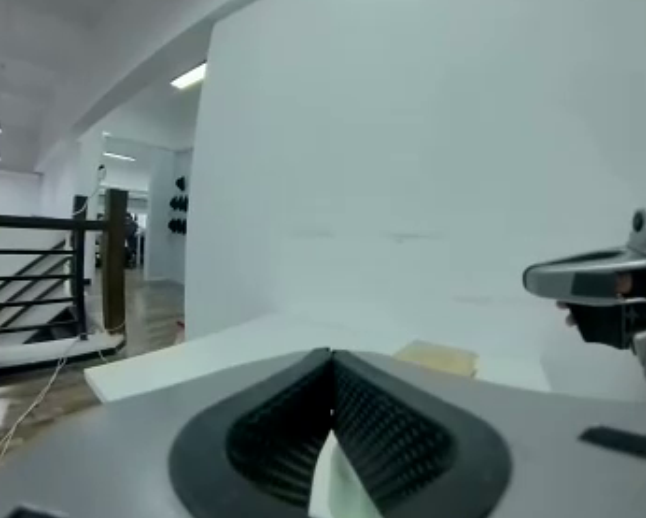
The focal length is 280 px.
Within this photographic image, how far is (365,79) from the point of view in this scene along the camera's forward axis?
2.522 ft

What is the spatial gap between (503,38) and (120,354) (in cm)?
290.6

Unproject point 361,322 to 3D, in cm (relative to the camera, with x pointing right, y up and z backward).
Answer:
(11.3, -19.0, -84.0)

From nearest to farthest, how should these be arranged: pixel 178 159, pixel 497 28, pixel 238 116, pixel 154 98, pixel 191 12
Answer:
pixel 497 28
pixel 238 116
pixel 191 12
pixel 154 98
pixel 178 159

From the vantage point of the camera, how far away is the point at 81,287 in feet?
5.990

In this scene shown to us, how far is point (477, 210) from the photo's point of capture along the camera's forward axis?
653 mm

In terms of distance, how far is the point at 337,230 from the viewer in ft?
2.824

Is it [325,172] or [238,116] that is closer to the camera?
[325,172]

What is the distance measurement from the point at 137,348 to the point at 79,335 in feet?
1.588

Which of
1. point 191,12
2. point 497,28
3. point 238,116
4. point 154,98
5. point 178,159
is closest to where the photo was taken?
point 497,28

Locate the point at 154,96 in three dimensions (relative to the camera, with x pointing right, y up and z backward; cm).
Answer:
(-271.9, 247.8, -360.9)

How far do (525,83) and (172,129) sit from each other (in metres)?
5.012

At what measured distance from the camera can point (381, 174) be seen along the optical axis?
30.45 inches

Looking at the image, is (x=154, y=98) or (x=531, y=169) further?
(x=154, y=98)

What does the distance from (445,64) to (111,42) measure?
3293 millimetres

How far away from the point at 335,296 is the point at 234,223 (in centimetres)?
50.9

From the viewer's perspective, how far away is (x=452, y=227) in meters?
0.688

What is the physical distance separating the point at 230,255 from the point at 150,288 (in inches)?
150.51

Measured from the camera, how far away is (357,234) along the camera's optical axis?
82.6cm

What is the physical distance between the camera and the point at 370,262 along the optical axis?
812 millimetres

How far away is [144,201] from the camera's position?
15.534 ft

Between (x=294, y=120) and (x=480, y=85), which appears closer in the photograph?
(x=480, y=85)

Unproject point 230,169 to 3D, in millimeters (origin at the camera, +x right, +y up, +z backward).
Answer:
(-384, 361, -1088)
